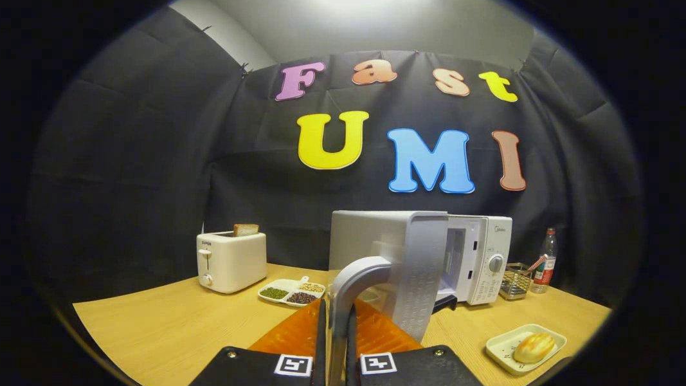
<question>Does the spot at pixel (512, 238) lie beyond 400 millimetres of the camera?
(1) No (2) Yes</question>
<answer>(2) Yes</answer>
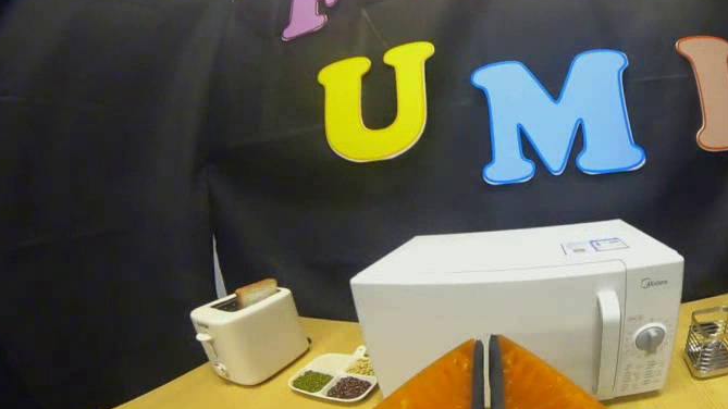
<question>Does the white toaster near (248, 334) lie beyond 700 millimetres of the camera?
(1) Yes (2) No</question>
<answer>(2) No</answer>
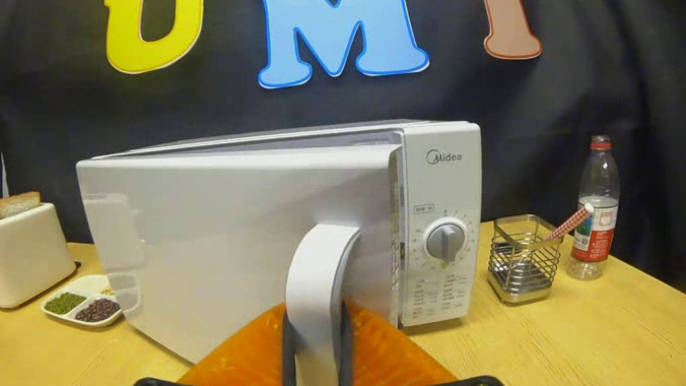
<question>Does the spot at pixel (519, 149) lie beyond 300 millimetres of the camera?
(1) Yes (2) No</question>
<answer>(1) Yes</answer>
